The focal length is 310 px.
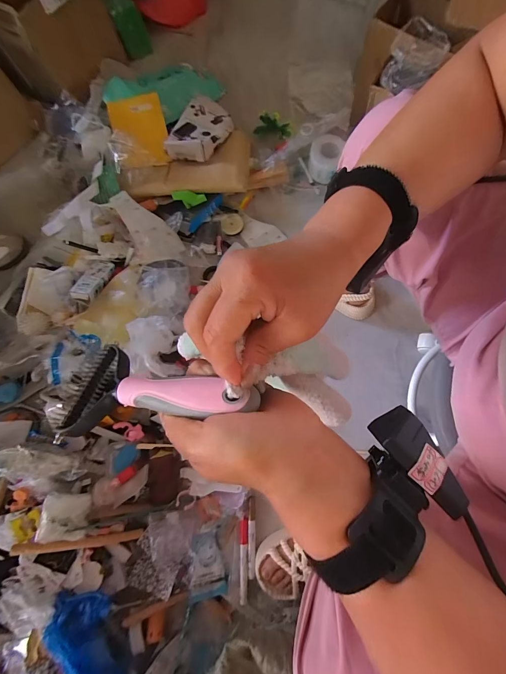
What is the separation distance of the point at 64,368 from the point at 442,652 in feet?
2.19

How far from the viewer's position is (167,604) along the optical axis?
23.05 inches

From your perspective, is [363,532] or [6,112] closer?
[363,532]

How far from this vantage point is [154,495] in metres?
0.66

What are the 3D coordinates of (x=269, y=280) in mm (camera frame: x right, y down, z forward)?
(11, -32, 174)

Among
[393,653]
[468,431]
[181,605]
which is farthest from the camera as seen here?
[181,605]

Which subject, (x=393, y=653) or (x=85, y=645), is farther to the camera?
(x=85, y=645)

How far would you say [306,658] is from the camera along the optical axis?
9.00 inches

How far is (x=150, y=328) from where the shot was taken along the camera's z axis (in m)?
0.66

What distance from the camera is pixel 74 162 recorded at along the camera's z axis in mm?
819

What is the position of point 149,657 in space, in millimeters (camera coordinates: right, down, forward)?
(-176, 564, 584)

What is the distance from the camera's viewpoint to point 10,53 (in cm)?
84.0

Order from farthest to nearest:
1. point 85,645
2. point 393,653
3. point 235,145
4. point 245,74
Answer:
point 245,74, point 235,145, point 85,645, point 393,653

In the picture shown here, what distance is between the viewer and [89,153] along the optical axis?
2.630ft

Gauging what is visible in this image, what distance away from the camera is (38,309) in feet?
2.45

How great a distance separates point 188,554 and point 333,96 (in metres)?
1.22

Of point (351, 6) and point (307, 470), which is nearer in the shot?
point (307, 470)

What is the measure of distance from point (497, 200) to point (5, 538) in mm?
862

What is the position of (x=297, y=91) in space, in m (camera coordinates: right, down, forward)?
(0.143, -0.753, 0.917)

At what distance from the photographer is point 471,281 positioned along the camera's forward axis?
0.33 metres

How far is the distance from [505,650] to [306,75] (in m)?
1.25

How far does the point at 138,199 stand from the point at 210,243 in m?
0.20

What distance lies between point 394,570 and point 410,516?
0.03 metres
